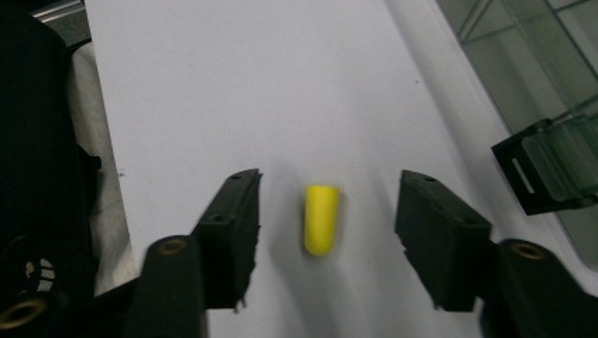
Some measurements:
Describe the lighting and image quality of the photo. The lighting is dim and the image is somewhat soft and grainy.
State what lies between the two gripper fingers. a small yellow foam plug
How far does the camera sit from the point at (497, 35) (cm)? 10.2 cm.
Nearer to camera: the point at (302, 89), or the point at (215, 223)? The point at (215, 223).
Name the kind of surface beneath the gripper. a plain white tabletop
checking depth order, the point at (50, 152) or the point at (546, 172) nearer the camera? The point at (546, 172).
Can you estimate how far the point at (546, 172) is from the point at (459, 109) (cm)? 4.1 cm.
